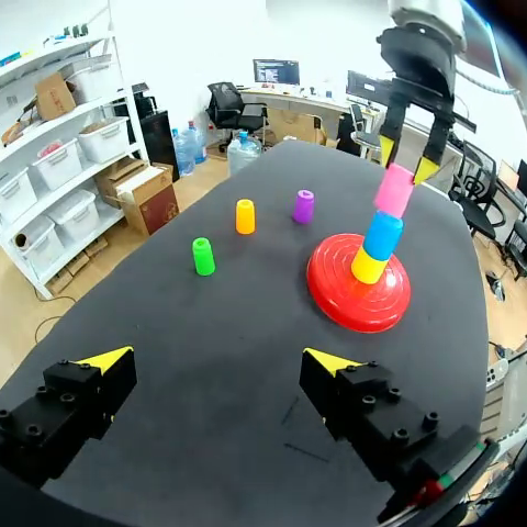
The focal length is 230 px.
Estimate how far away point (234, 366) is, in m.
0.252
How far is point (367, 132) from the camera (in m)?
1.433
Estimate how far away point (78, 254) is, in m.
1.426
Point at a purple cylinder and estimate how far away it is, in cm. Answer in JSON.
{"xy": [303, 213], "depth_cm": 40.7}
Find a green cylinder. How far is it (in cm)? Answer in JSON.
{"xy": [203, 257], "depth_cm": 32.0}
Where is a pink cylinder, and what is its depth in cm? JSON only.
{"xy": [395, 189], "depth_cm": 19.8}
